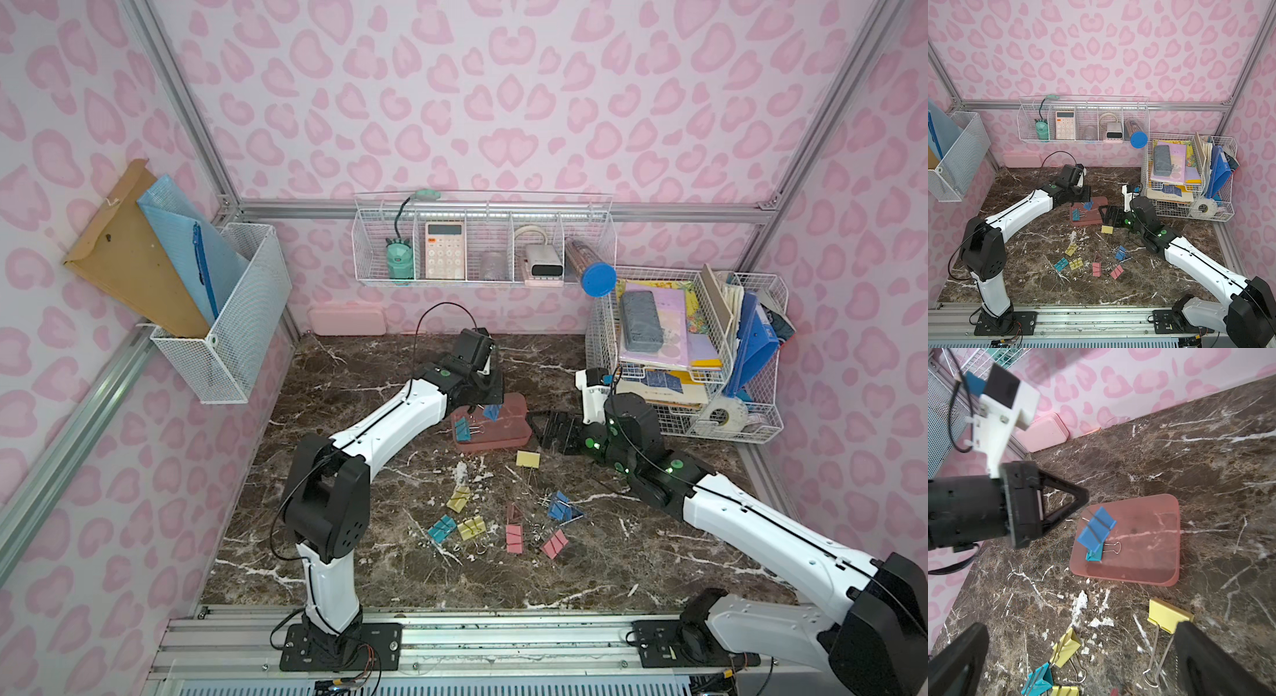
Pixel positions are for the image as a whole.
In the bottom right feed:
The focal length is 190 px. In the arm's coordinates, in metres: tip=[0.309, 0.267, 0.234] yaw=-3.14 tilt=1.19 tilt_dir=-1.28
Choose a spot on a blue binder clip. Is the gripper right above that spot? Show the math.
Blue binder clip: pixel (1096, 530)
Where the gripper would land: (1182, 661)
Gap right in the image ≈ -0.044 m
Gap up in the image ≈ 0.132 m
Image right, in the arm's axes = (cos(yaw), sin(yaw)) = (cos(-3.14), sin(-3.14)) = (-1.000, -0.002)
Image up, in the arm's axes = (-sin(yaw), cos(yaw)) = (0.002, -1.000)
Move = gap right × image right + gap up × image up = -0.044 × (-1.000, -0.002) + 0.132 × (0.002, -1.000) = (0.044, -0.132) m
Goal = tip + move = (0.309, 0.267) + (0.044, -0.132) = (0.353, 0.135) m
Length of the move = √(0.044² + (-0.132)²) = 0.139 m
Lined up (within 0.02 m)? 0.139 ≥ 0.02, so no
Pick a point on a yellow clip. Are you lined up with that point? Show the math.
Yellow clip: pixel (1168, 614)
Where the gripper would land: (1182, 661)
Gap right in the image ≈ 0.001 m
Gap up in the image ≈ 0.046 m
Image right, in the arm's axes = (cos(yaw), sin(yaw)) = (cos(-3.14), sin(-3.14)) = (-1.000, -0.002)
Image up, in the arm's axes = (-sin(yaw), cos(yaw)) = (0.002, -1.000)
Move = gap right × image right + gap up × image up = 0.001 × (-1.000, -0.002) + 0.046 × (0.002, -1.000) = (-0.001, -0.046) m
Goal = tip + move = (0.309, 0.267) + (-0.001, -0.046) = (0.308, 0.221) m
Length of the move = √((-0.001)² + (-0.046)²) = 0.046 m
Lined up (within 0.02 m)? 0.046 ≥ 0.02, so no
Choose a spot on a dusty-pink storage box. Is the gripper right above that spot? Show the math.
Dusty-pink storage box: pixel (1143, 540)
Where the gripper would land: (1182, 661)
Gap right in the image ≈ -0.014 m
Gap up in the image ≈ 0.162 m
Image right, in the arm's axes = (cos(yaw), sin(yaw)) = (cos(-3.14), sin(-3.14)) = (-1.000, -0.002)
Image up, in the arm's axes = (-sin(yaw), cos(yaw)) = (0.002, -1.000)
Move = gap right × image right + gap up × image up = -0.014 × (-1.000, -0.002) + 0.162 × (0.002, -1.000) = (0.014, -0.162) m
Goal = tip + move = (0.309, 0.267) + (0.014, -0.162) = (0.323, 0.105) m
Length of the move = √(0.014² + (-0.162)²) = 0.163 m
Lined up (within 0.02 m)? 0.163 ≥ 0.02, so no
